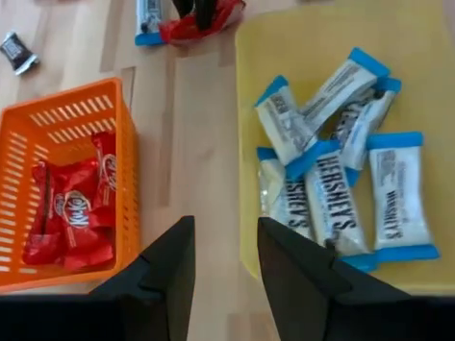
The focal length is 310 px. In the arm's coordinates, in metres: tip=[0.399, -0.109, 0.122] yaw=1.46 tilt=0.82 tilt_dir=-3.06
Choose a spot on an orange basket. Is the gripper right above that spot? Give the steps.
Orange basket: at (3, 182)
Spot straight below the gripper: (251, 279)
Offset right in the image ≈ -0.185 m
Offset up in the image ≈ 0.072 m
Image right, in the arm's axes = (cos(yaw), sin(yaw)) = (cos(1.46), sin(1.46)) = (0.111, 0.994)
Image up, in the arm's axes = (-sin(yaw), cos(yaw)) = (-0.994, 0.111)
Move = offset right · image right + offset up · image up = -0.185 · (0.111, 0.994) + 0.072 · (-0.994, 0.111) = (-0.092, -0.176) m
Goal = tip + move = (0.399, -0.109) + (-0.092, -0.176) = (0.307, -0.285) m
Distance to move = √((-0.092)² + (-0.176)²) = 0.199 m
Lined up (within 0.02 m)? 0.199 ≥ 0.02, so no
